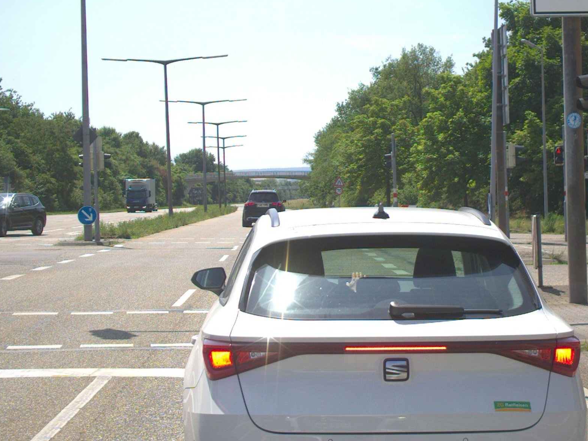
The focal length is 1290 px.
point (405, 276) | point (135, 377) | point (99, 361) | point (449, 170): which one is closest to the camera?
point (405, 276)

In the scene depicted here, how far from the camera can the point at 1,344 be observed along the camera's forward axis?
13130mm

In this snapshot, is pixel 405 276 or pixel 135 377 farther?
pixel 135 377

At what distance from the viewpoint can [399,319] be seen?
4812mm

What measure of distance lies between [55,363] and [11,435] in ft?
11.3

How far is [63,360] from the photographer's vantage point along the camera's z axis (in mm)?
11751

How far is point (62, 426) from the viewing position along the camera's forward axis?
8500 mm

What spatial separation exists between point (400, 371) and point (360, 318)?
244 mm

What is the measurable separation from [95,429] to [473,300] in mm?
4032

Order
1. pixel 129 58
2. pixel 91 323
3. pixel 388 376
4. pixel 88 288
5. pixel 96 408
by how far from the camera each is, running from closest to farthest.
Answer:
pixel 388 376
pixel 96 408
pixel 91 323
pixel 88 288
pixel 129 58

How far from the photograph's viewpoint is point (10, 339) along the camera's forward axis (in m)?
13.6

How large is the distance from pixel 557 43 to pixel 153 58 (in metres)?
22.1

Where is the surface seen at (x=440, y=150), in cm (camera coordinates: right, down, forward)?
(735, -350, 6425)

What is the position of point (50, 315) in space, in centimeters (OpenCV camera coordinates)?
(-306, 119, 1625)

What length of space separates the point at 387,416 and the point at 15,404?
16.5 ft

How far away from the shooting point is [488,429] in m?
4.73

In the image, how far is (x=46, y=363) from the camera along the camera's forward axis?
11.6 m

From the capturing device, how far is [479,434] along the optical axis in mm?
4705

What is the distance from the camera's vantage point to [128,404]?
30.7ft

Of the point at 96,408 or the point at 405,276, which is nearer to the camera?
the point at 405,276

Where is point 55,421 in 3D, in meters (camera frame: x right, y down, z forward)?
(-1.61, 1.35, 8.73)

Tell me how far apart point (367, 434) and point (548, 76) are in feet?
188

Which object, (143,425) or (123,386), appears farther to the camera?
(123,386)
